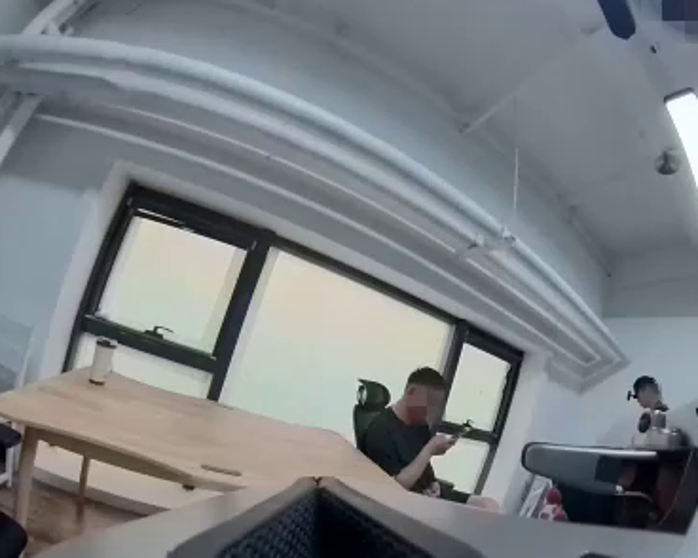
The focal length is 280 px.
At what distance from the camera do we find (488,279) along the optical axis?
80.48 inches

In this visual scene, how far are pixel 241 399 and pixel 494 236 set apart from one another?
1.749m

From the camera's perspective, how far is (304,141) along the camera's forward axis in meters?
1.314

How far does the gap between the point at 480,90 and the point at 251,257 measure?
6.760 ft

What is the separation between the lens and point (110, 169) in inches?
48.51

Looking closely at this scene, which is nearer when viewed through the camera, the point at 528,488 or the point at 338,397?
the point at 338,397

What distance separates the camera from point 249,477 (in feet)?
2.092

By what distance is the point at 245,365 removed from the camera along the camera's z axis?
1635 millimetres

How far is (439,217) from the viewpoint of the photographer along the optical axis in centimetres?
157.5

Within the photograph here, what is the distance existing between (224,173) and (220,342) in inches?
38.13

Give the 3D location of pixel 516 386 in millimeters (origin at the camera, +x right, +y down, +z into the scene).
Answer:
(1667, 977, 2484)

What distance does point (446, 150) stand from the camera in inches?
81.15

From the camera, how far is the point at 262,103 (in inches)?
43.01

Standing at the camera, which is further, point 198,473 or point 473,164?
point 473,164

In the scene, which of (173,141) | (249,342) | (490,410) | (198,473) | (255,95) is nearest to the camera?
(198,473)

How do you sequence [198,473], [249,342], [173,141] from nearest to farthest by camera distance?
1. [198,473]
2. [173,141]
3. [249,342]

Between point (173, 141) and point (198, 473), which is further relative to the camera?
point (173, 141)

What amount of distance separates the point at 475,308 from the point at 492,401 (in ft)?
3.542

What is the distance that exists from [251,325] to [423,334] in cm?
131.9

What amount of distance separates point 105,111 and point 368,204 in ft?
5.146

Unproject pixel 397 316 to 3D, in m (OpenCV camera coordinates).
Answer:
(0.366, 0.272, 2.136)

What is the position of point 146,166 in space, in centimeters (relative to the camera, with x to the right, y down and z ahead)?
(-105.5, -65.7, 131.6)

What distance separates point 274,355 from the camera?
171.6cm
